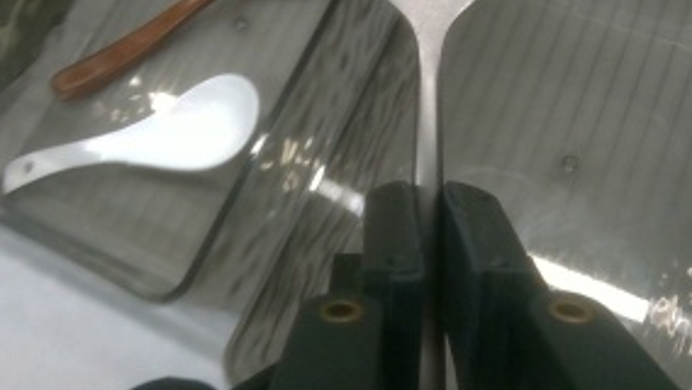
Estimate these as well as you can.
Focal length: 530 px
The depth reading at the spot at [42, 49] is 28.9 cm.
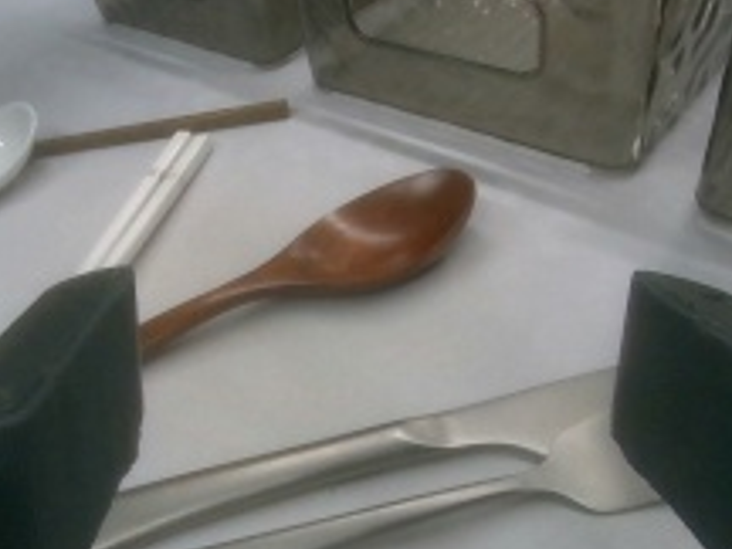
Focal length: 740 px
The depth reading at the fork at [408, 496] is 18.4 cm.
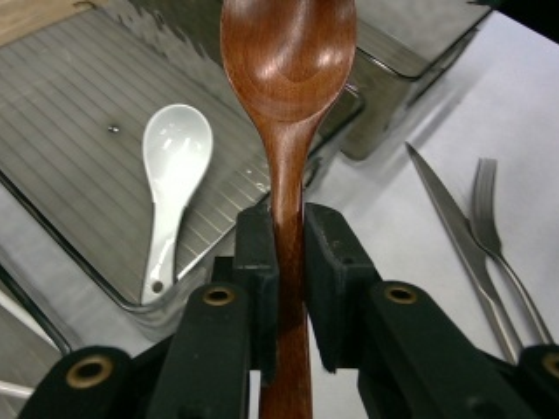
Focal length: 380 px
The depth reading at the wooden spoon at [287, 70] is 9.3 cm.
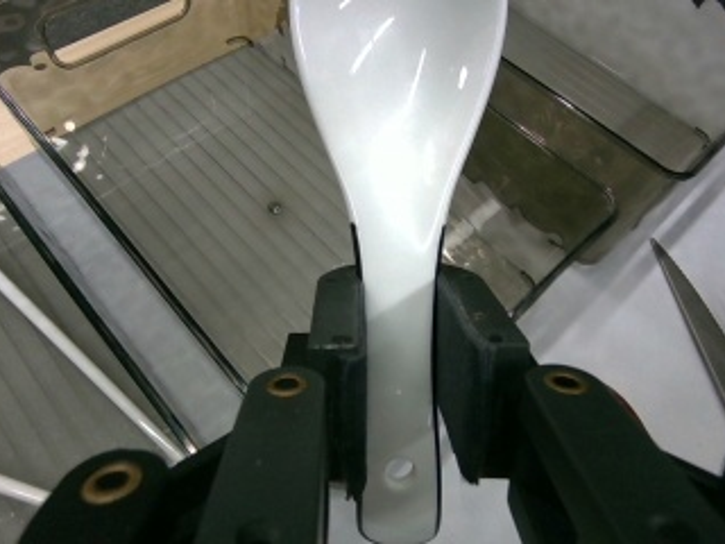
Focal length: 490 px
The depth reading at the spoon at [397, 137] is 8.3 cm.
